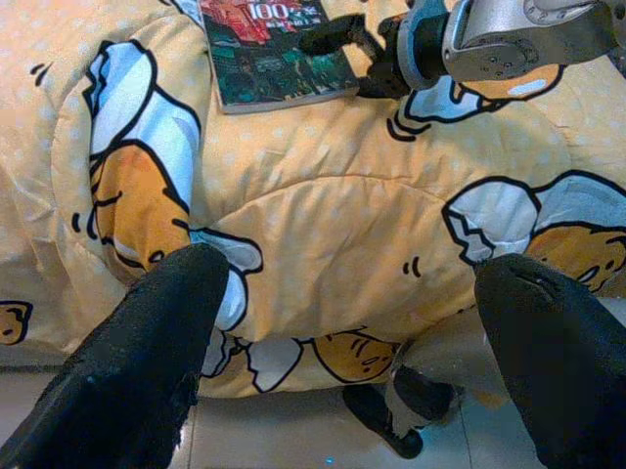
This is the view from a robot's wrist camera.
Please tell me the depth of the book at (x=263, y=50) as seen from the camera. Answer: ~42.5 cm
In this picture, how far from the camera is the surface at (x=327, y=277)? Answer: ~42.7 cm
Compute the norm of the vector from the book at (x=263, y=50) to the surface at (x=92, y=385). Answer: ~43.1 cm
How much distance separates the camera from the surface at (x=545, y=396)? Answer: ~7.3 cm
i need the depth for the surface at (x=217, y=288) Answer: ~9.4 cm
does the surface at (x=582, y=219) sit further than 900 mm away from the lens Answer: No
